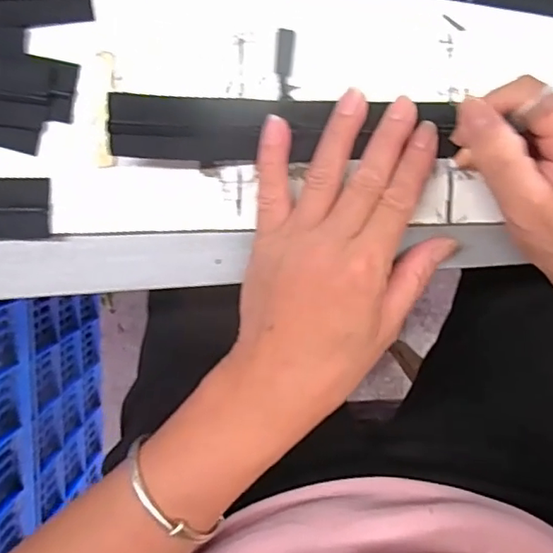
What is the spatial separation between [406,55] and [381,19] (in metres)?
0.024

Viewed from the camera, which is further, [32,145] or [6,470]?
[6,470]

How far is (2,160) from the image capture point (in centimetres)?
29.4

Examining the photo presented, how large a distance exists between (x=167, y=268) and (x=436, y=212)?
14.8cm

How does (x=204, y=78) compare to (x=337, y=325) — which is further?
(x=204, y=78)

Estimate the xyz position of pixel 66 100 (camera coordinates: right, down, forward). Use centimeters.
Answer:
(-10.6, -9.1, 28.9)

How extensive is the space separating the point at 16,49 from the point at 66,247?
103 mm

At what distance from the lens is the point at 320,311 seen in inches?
10.32

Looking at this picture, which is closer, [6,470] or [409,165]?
[409,165]

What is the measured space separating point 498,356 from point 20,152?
0.365 metres

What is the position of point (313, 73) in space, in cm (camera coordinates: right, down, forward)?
(1.9, -10.9, 28.4)

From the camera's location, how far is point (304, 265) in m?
0.264

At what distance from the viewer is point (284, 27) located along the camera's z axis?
0.924ft

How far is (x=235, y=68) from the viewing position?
0.288 metres

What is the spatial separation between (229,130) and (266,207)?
5.1 centimetres

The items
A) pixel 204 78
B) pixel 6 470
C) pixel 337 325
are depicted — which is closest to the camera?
pixel 337 325

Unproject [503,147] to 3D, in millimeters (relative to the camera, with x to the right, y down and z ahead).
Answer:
(101, -57, 230)

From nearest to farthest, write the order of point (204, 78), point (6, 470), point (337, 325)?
point (337, 325) < point (204, 78) < point (6, 470)

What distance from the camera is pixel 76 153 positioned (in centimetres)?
29.4

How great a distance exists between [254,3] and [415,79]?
0.312 ft

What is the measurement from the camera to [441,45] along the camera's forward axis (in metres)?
0.281

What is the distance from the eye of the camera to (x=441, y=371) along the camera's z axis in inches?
18.69

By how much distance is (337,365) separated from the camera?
269 mm
